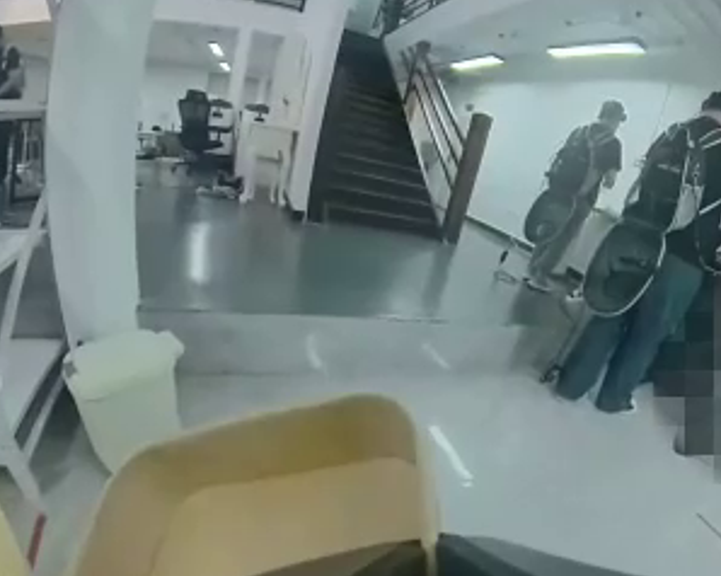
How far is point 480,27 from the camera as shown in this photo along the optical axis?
3869mm

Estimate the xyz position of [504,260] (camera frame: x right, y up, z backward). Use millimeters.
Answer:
(1409, 307, -3447)

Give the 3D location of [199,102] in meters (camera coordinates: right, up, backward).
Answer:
(-2.387, 2.715, -5.145)

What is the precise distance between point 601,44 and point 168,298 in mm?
3961

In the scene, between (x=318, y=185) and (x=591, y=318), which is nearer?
(x=591, y=318)

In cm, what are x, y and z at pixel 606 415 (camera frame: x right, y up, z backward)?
(139.0, -70.3, -168.8)

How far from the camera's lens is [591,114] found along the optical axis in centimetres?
343.2

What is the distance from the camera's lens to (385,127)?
4.463m

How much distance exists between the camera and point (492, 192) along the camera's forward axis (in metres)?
4.978

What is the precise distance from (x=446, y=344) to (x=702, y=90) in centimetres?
327.0

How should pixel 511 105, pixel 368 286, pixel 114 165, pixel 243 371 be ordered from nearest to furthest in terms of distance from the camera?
pixel 114 165 < pixel 243 371 < pixel 368 286 < pixel 511 105

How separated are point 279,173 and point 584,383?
340.3cm

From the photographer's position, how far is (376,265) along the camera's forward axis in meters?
2.428

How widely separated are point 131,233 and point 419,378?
4.613ft

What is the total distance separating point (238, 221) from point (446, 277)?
1652mm

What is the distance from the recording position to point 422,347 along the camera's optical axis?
1775mm

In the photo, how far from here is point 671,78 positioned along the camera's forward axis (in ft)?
8.187

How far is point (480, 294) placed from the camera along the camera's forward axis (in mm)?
2285

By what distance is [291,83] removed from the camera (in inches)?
159.36

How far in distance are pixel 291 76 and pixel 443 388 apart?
4.006 meters

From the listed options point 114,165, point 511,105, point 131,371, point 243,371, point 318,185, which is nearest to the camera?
point 131,371

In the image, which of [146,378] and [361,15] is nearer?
[146,378]

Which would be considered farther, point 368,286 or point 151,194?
point 151,194
